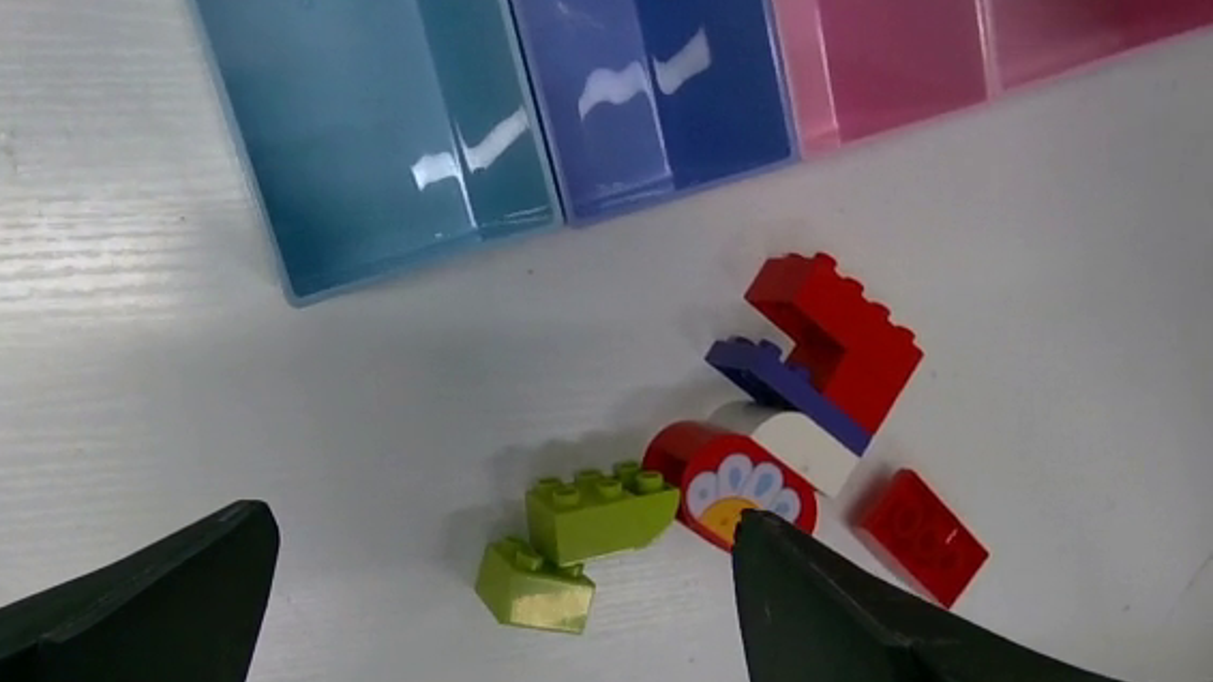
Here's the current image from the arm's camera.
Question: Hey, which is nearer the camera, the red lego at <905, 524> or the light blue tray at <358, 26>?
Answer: the light blue tray

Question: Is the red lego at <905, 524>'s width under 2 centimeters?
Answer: nope

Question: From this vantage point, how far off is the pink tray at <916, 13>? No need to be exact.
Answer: 27 centimeters

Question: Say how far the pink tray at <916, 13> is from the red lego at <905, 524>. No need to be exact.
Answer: 19 centimeters

